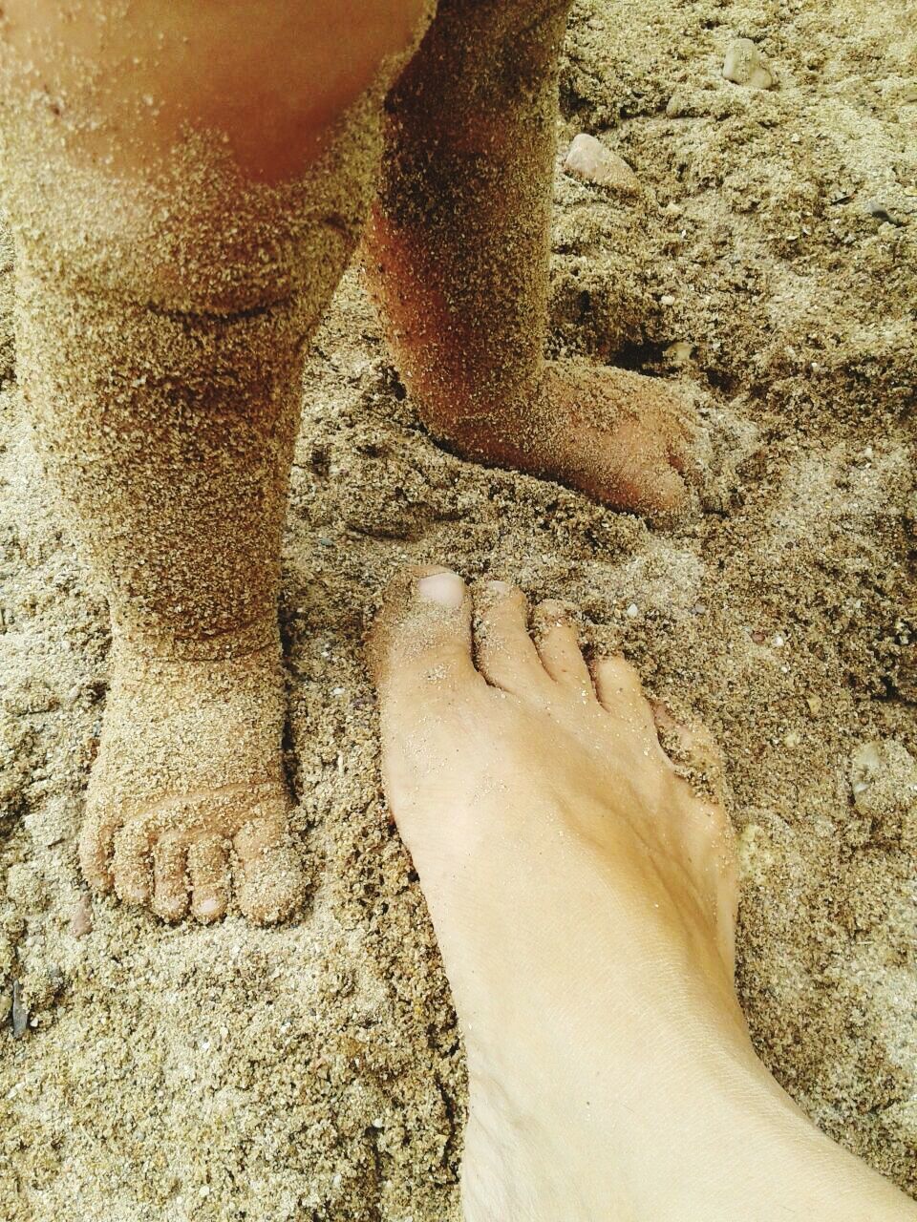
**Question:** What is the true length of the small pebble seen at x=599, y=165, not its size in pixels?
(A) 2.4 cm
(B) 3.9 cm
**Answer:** A

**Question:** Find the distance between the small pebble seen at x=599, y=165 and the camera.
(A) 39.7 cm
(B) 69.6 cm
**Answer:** A

